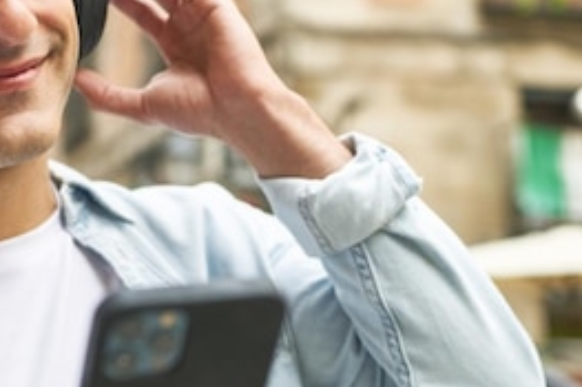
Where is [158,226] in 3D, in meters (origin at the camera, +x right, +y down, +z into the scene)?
(-0.16, 0.04, 1.50)

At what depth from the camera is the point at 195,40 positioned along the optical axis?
4.78 ft

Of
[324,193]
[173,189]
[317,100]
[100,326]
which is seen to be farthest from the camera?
[317,100]

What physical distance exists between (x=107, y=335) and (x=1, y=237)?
28.0 inches

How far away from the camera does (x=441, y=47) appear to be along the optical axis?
37.0 ft

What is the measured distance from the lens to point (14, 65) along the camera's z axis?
1236 millimetres

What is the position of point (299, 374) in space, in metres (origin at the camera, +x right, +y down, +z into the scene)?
(0.01, 0.21, 1.46)

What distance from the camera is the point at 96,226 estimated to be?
1.46 m

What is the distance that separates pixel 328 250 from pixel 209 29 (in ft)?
0.98

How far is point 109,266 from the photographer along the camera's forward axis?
1430 millimetres

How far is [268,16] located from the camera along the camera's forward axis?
11016 millimetres

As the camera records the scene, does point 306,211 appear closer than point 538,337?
Yes

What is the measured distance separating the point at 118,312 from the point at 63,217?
0.79 metres

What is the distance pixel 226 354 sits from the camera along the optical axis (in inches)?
29.2

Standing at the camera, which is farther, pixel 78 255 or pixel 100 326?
pixel 78 255

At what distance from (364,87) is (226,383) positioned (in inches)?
406

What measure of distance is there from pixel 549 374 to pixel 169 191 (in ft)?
10.6

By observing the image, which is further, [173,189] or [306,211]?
[173,189]

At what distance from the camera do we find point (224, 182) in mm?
9967

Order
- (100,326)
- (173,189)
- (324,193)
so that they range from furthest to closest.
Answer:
(173,189) > (324,193) > (100,326)

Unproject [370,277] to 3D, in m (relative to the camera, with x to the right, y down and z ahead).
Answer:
(0.08, 0.09, 1.32)

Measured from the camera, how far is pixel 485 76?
11.3 m

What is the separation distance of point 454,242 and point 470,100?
10.1 m
